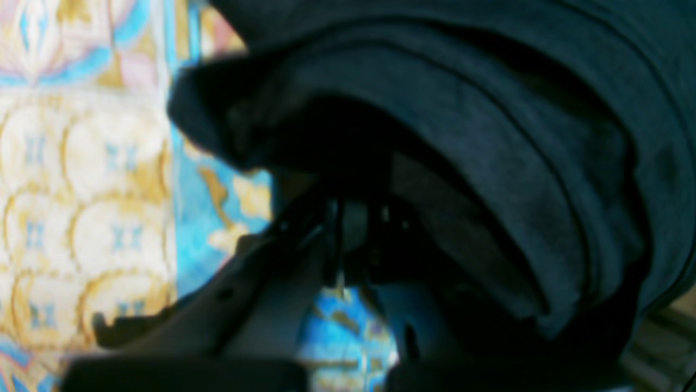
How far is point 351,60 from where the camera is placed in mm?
96

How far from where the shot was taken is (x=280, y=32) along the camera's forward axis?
96 millimetres

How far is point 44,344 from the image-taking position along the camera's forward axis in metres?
0.106

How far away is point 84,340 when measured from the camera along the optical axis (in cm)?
10.9

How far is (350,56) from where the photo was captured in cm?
9.6

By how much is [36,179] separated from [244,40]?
0.278 ft

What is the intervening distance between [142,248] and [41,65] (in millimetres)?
67

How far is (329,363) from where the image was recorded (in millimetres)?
128

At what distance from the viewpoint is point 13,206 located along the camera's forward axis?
98 millimetres

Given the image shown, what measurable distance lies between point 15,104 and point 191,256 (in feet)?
0.241

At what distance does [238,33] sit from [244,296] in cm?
8.5

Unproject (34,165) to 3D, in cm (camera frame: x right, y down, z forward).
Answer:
(-10.7, -1.2, 9.7)

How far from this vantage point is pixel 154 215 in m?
0.106

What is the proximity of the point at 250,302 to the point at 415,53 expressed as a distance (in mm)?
88

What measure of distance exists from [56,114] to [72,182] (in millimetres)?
23

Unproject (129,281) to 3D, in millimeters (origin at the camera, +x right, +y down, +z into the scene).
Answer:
(-83, 30, 109)

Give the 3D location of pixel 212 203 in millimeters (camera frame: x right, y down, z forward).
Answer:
(-52, 1, 109)

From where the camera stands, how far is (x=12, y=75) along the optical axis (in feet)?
0.301
